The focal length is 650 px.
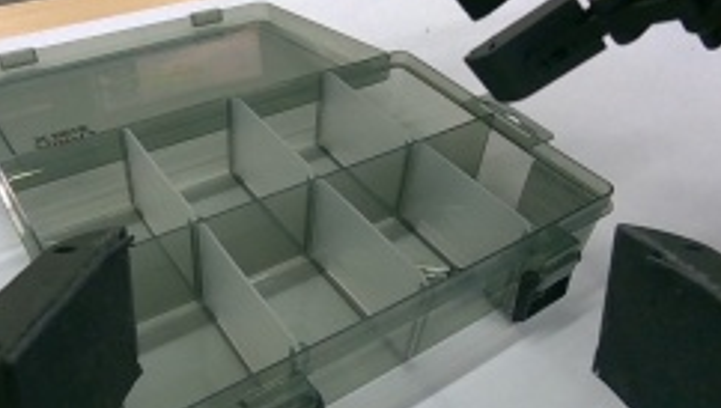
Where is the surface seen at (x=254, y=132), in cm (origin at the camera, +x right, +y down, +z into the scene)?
(-4.5, -3.0, 26.7)

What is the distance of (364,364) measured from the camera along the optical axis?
0.208 metres

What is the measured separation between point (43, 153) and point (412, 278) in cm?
14.5

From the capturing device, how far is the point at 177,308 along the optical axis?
23.5 centimetres

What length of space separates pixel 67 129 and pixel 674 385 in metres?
0.297

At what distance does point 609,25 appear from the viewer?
0.696ft

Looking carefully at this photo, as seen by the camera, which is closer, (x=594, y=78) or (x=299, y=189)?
(x=299, y=189)

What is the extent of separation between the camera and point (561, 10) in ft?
0.702

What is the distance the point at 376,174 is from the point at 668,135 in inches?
8.21

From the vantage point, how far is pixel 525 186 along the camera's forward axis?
0.942 feet

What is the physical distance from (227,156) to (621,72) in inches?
10.98

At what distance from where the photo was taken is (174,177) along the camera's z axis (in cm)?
28.2

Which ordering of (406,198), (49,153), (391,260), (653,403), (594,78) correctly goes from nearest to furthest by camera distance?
(653,403), (391,260), (49,153), (406,198), (594,78)

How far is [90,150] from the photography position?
0.246 meters

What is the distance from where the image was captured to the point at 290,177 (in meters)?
0.254

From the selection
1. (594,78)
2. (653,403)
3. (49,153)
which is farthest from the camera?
(594,78)

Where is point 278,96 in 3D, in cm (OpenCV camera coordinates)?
(-3.8, -4.9, 29.2)

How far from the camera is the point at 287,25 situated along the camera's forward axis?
1.408 feet

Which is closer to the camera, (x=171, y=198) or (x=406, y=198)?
(x=171, y=198)

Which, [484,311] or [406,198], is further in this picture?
[406,198]

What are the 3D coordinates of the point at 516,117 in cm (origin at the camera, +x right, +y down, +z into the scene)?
(7.0, -3.9, 29.9)

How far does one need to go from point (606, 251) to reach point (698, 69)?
228 mm

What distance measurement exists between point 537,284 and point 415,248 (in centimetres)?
5.9
